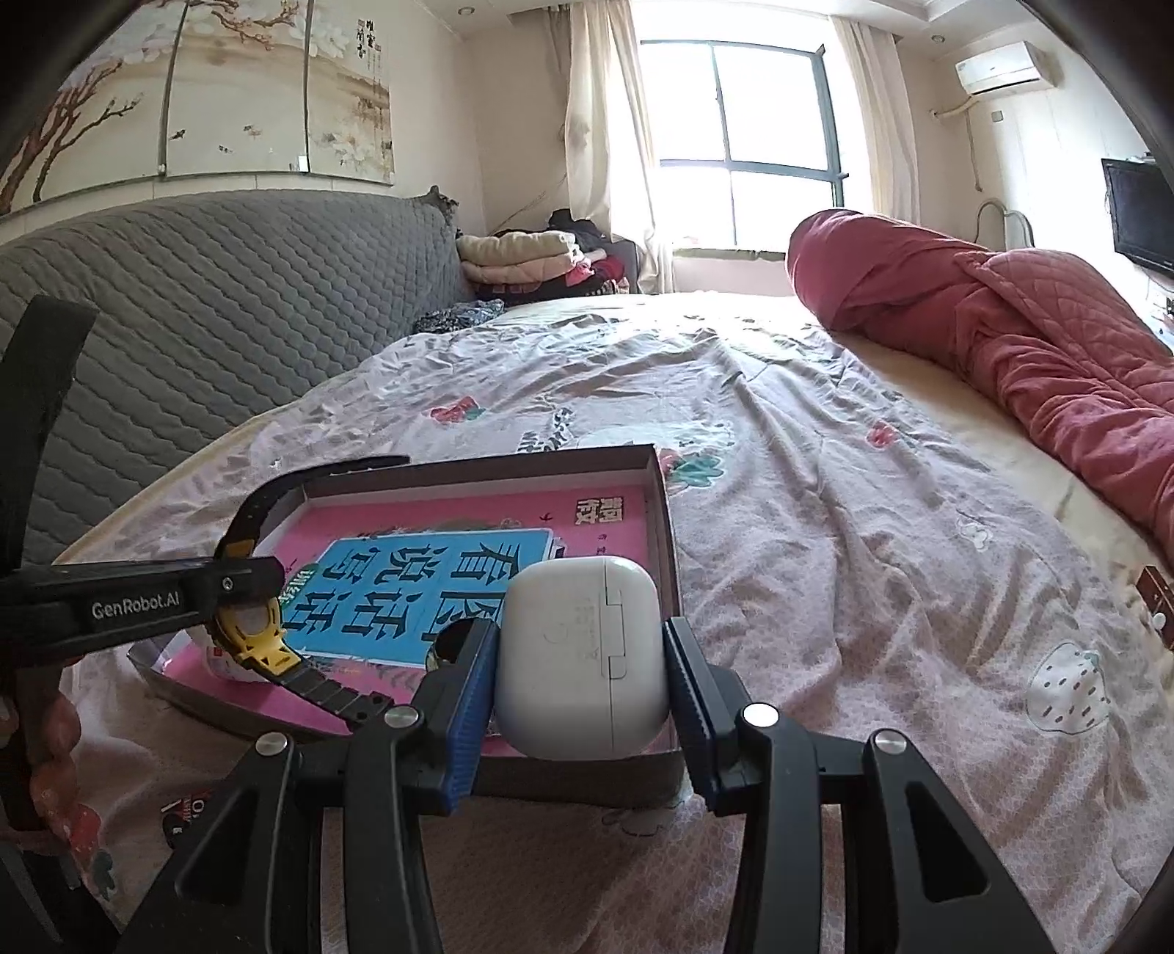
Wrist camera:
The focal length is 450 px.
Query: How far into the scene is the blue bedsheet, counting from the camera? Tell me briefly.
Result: I can't tell, because I don't see any blue bedsheet.
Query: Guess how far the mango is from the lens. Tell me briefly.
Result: I can't tell, because I don't see any mango.
